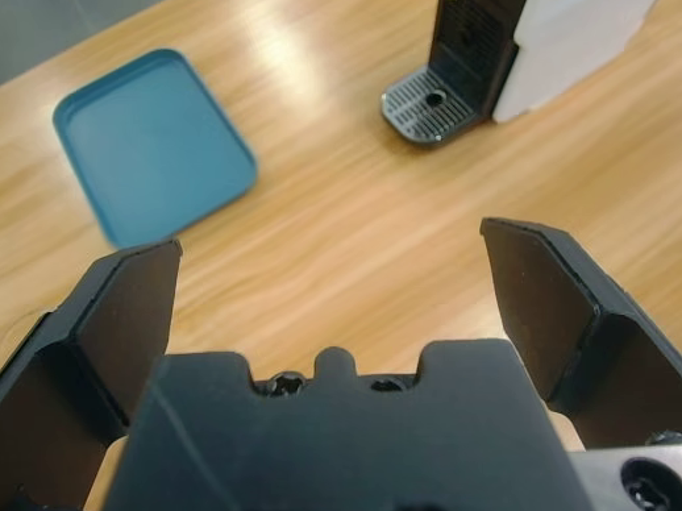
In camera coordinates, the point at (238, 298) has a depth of 367 millimeters.
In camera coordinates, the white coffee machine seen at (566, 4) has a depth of 298 millimeters.
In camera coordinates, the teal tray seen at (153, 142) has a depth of 441 millimeters.
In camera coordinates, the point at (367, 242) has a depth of 377 millimeters.
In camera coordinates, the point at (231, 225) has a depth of 396 millimeters.
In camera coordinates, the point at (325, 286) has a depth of 365 millimeters.
